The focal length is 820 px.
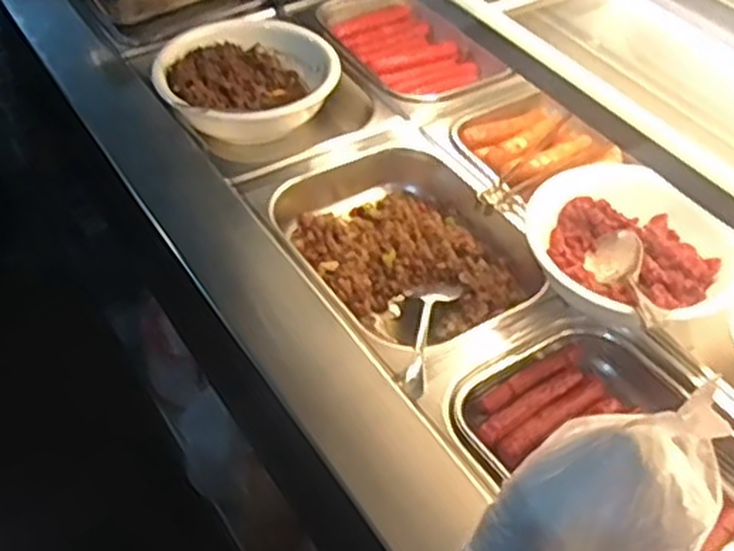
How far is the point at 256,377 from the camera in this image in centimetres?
78.1

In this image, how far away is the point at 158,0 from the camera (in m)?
1.276

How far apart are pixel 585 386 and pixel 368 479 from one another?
0.874 feet

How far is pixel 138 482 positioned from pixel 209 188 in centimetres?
92.3

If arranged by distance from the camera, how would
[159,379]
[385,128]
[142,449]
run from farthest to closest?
1. [142,449]
2. [159,379]
3. [385,128]

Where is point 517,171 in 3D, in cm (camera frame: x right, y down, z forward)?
(19.1, -13.2, 105.2)

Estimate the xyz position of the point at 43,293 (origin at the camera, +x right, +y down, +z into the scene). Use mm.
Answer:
(-680, 37, 1708)

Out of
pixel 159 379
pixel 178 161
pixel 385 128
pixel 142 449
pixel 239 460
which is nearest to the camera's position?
pixel 178 161

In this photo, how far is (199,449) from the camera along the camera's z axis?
4.578ft

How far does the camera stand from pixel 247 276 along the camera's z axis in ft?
2.833

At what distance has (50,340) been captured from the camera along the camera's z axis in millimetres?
1689

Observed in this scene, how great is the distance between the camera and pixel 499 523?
1.595ft

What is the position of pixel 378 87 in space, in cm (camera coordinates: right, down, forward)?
(1.6, -26.3, 115.6)

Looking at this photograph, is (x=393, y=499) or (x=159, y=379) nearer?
(x=393, y=499)

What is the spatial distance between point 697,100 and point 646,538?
833mm

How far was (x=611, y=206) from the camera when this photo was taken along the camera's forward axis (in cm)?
92.8

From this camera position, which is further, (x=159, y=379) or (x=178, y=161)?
(x=159, y=379)

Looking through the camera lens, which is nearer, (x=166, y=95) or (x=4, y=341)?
(x=166, y=95)

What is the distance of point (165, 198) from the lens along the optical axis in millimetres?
947

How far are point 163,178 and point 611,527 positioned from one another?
2.323 ft

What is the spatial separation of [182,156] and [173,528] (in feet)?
3.098

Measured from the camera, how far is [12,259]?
5.634ft

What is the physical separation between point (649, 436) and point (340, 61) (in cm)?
87.5
